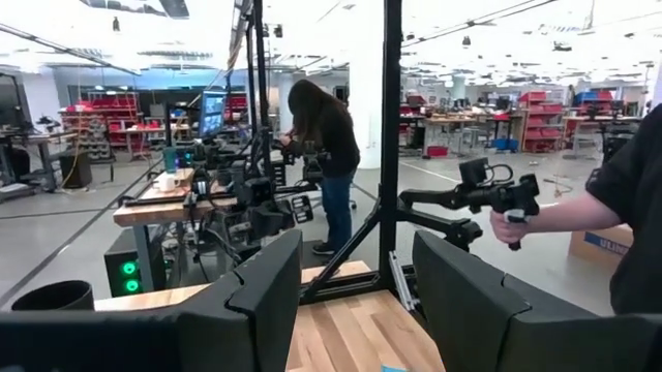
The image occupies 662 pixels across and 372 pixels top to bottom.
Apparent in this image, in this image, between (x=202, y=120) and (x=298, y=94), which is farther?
(x=202, y=120)

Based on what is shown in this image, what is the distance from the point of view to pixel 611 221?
0.704 meters

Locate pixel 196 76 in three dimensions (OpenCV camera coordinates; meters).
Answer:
(-2.314, -1.892, 5.619)

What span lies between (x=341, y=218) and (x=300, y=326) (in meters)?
1.812

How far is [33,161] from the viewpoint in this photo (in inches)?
218.94

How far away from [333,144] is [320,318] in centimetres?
154.2

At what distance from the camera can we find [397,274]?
2.901ft

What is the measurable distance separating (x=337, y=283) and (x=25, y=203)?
239.29 inches

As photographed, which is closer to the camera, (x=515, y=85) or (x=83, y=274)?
(x=83, y=274)

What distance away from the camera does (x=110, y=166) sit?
5998 millimetres

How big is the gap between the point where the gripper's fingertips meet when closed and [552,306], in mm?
57

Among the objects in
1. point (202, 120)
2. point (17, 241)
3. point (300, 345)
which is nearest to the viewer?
point (300, 345)

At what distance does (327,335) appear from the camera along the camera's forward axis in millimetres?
743

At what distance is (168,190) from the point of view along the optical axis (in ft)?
6.601

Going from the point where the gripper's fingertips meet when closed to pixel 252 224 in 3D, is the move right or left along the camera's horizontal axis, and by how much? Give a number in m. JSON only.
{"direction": "left", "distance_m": 0.175}

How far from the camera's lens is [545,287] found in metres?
2.530

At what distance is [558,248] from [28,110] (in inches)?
292.16

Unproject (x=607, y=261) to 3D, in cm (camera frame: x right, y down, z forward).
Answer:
(228.2, 60.6, 275.6)

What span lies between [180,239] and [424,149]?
197.17 inches

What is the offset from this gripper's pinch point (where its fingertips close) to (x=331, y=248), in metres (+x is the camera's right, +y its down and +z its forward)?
(-0.026, 0.484, 2.732)

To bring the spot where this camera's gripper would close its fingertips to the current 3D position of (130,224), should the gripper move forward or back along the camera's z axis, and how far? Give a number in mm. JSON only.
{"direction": "forward", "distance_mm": 1559}

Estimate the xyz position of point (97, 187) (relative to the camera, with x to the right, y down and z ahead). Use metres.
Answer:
(-3.979, -0.027, 5.607)

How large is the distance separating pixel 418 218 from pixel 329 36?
5021 mm

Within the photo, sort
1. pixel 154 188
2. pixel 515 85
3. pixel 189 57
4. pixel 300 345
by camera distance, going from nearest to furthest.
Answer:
pixel 300 345 → pixel 154 188 → pixel 189 57 → pixel 515 85

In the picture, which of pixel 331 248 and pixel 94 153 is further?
pixel 94 153

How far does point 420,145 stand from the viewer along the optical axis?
6595 millimetres

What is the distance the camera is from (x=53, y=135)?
5.233 m
